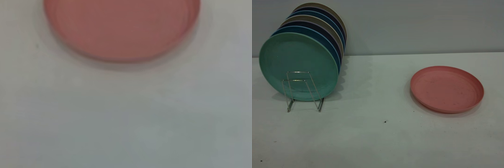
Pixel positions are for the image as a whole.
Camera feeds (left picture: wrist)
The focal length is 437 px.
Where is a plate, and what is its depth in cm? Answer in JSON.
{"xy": [122, 9], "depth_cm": 58.2}
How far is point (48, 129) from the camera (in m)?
0.495
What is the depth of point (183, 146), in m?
0.488
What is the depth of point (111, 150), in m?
0.484
